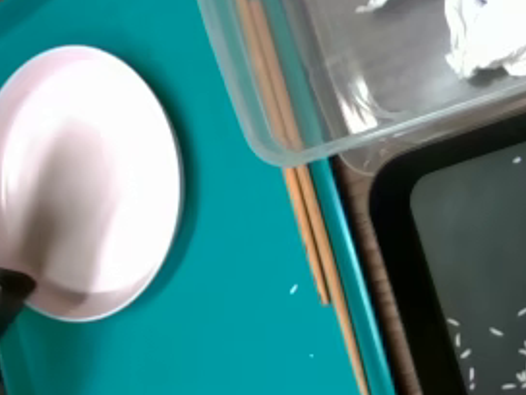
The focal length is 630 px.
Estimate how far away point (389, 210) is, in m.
0.332
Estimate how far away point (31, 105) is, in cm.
47.0
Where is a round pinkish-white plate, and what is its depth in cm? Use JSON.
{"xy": [76, 151], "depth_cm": 45.0}
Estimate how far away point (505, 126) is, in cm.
30.4
